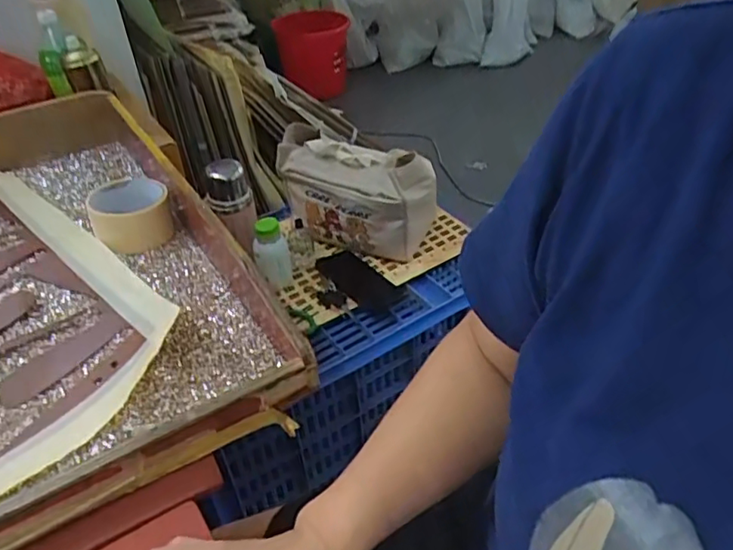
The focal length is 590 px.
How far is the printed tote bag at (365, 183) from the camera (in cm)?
105.6
